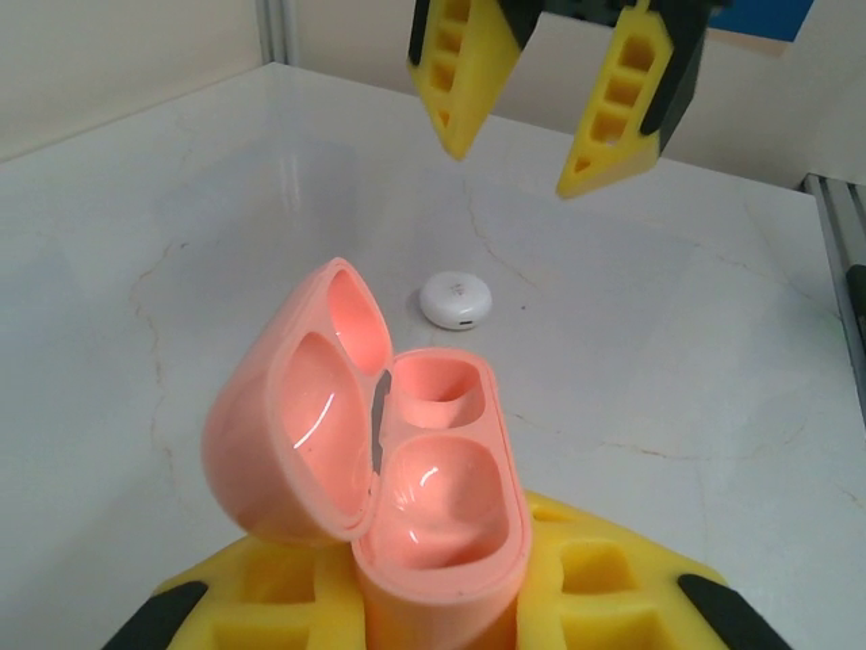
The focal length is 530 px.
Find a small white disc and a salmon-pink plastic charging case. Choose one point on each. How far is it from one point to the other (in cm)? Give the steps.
Small white disc: pixel (455, 298), depth ≈ 35.2 cm
Salmon-pink plastic charging case: pixel (437, 528), depth ≈ 7.0 cm
Difference in the image plane ≈ 4.6 cm
Depth difference = 35.2 - 7.0 = 28.2 cm
Distance = √(difference in the image plane² + depth difference²) = √(4.6² + 28.2²) = 28.6 cm
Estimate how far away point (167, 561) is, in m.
0.231
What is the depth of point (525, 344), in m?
0.353
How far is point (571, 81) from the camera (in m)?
0.657
